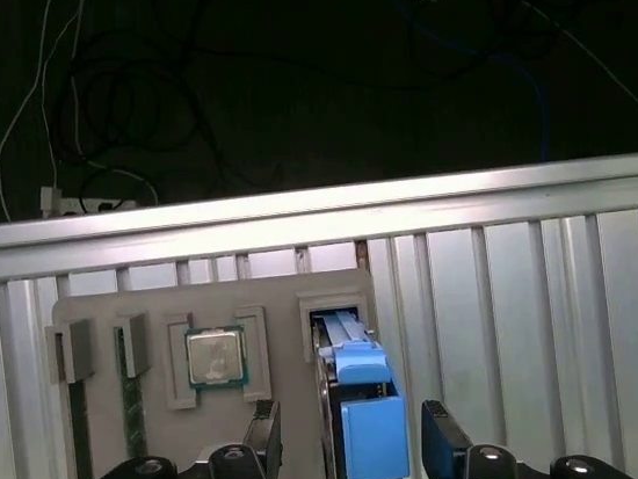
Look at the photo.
closer to viewer the spot at pixel (495, 335) vs the spot at pixel (2, 41): the spot at pixel (495, 335)
closer to viewer the spot at pixel (82, 408) vs the spot at pixel (468, 26): the spot at pixel (82, 408)
closer to viewer the spot at pixel (212, 220) vs the spot at pixel (465, 162): the spot at pixel (212, 220)
